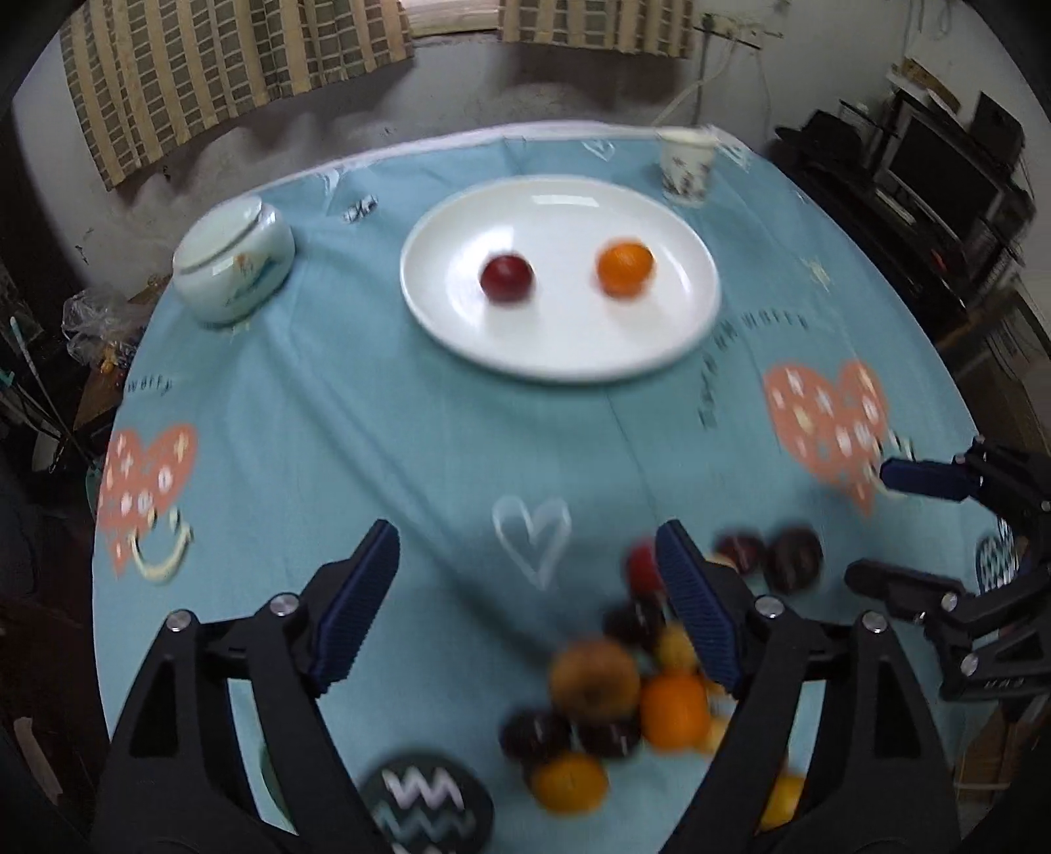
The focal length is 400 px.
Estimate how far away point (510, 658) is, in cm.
18.5
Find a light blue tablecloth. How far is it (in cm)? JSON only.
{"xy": [395, 427], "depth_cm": 25.1}
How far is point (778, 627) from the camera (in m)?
0.062
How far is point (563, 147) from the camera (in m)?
0.444
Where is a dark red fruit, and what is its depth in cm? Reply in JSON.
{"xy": [506, 278], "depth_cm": 27.3}
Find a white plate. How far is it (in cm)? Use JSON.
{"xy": [559, 349], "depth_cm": 28.0}
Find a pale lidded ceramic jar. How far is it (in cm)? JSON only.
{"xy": [234, 260], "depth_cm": 26.2}
